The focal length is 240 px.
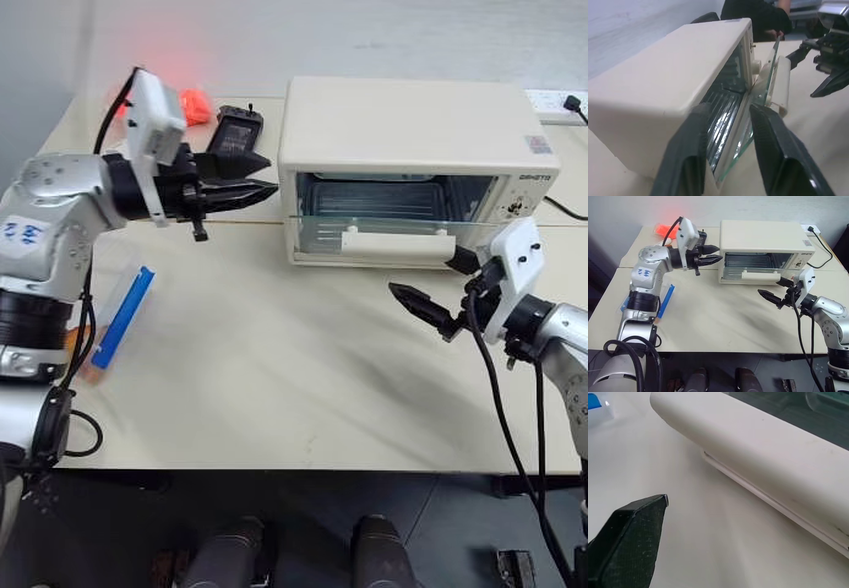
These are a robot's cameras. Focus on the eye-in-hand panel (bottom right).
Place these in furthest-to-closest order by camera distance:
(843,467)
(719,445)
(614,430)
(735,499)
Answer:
(614,430) → (735,499) → (719,445) → (843,467)

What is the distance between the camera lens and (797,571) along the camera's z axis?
188mm

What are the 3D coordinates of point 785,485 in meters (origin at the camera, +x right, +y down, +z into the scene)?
(0.023, -0.002, 0.082)

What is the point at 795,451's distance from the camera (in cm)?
8.2

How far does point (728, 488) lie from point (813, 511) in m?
0.18

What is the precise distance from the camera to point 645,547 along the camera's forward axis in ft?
0.26

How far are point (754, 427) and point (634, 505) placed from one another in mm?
53

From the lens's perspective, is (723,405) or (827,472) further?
(723,405)

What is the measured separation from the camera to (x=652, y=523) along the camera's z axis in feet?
0.28

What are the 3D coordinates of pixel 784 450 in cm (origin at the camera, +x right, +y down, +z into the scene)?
(2.4, -1.4, 8.4)

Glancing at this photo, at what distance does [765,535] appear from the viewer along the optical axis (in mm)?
216

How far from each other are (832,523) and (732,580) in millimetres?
132

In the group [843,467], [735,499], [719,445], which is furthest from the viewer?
[735,499]

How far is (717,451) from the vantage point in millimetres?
108

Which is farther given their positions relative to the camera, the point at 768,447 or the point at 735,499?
the point at 735,499

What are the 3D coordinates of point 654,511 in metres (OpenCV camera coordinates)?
(-0.023, 0.008, 0.088)

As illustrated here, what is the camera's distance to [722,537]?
21.9cm

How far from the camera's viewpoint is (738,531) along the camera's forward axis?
223 millimetres

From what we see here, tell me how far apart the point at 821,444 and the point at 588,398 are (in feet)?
1.17

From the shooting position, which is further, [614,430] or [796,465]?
[614,430]

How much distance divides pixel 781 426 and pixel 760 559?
138 millimetres

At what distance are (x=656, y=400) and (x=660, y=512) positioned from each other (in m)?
0.07

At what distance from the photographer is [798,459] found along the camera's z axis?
8.0 centimetres
